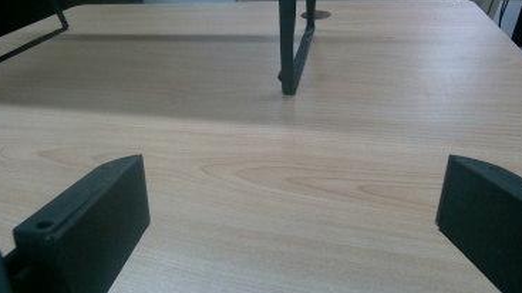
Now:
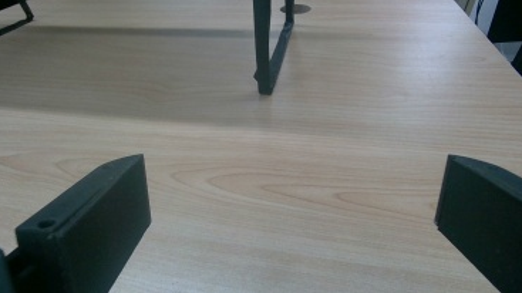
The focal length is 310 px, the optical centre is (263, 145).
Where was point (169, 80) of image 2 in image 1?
[196, 82]
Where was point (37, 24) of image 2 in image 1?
[71, 33]
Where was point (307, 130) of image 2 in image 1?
[331, 127]
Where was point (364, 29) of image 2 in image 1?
[385, 32]
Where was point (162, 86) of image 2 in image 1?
[190, 87]
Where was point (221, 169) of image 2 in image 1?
[248, 163]
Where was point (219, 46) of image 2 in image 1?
[243, 50]
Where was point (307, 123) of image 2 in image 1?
[330, 121]
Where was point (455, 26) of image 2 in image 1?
[478, 28]
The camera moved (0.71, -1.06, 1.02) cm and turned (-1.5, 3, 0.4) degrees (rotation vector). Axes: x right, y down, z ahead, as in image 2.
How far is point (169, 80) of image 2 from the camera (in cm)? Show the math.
Same point in image 1: (196, 82)
Lens distortion: small
Corrected for the turn = (196, 82) rotated by (1.5, -3, -0.4) degrees = (178, 73)
Parallax in x = 178 - 169 = 9 px, too small to triangulate
Depth by eye ≈ 35.2 cm
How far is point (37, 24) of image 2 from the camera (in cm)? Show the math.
Same point in image 1: (71, 33)
Lens distortion: small
Corrected for the turn = (71, 33) rotated by (1.5, -3, -0.4) degrees = (45, 21)
Parallax in x = 45 - 37 = 8 px, too small to triangulate
Depth by eye ≈ 53.0 cm
